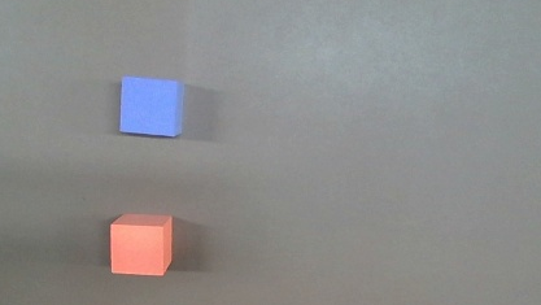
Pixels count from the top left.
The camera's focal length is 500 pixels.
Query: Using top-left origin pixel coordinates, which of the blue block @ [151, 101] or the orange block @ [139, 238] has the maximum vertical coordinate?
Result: the orange block
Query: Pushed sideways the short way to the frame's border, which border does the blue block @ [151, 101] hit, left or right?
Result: left
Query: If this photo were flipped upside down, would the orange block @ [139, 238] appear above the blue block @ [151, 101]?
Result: yes
